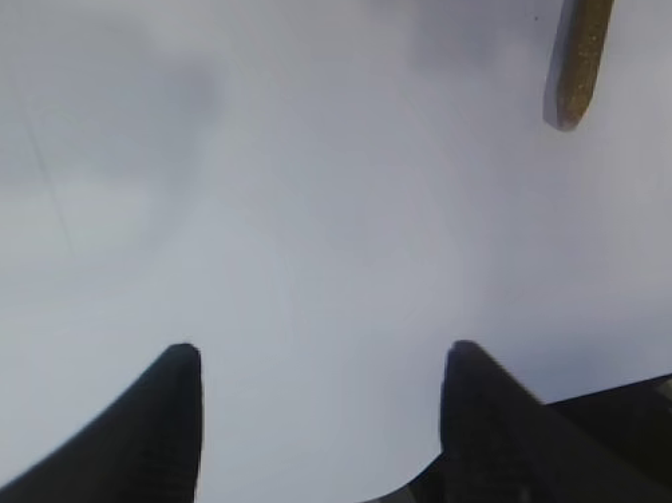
the surface at (316,494) to the surface at (391,92) dist: 18.0 cm
closer one (the surface at (74,165), the surface at (316,494)): the surface at (74,165)
the surface at (15,288)–the surface at (246,321) distance: 9.4 cm
the surface at (74,165) ↔ the surface at (240,300) distance: 8.6 cm
the surface at (391,92) distance from viewpoint: 26.8 cm
